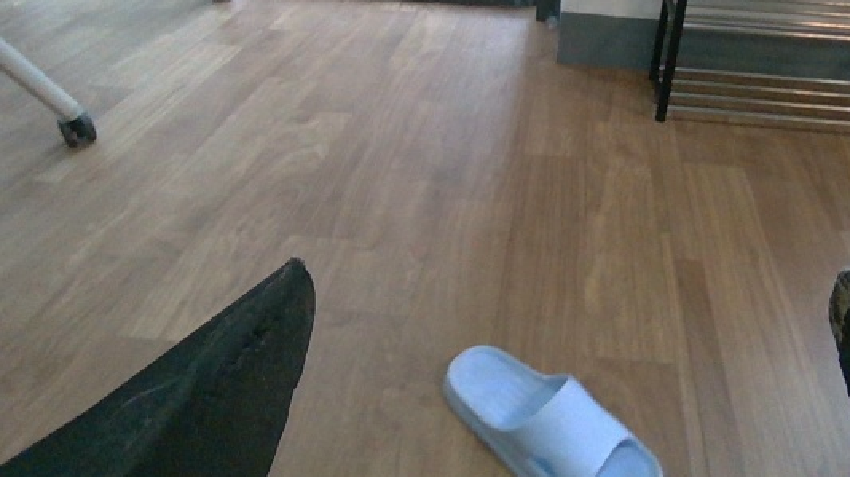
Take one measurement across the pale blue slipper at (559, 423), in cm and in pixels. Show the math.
Real span ≈ 10.0 cm
Edges: (513, 471), (589, 394)
Apparent span = √((589 - 513)² + (471 - 394)²) = 108 px
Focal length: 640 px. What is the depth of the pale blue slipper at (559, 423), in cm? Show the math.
Depth = focal length × real span / apparent span = 640 × 10.0 / 108 = 59.3 cm
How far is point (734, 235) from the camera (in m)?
0.900
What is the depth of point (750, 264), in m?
0.849
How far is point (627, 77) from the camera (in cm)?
136.5
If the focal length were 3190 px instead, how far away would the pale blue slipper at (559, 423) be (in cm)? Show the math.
Depth = focal length × real span / apparent span = 3190 × 10.0 / 108 = 295.4 cm
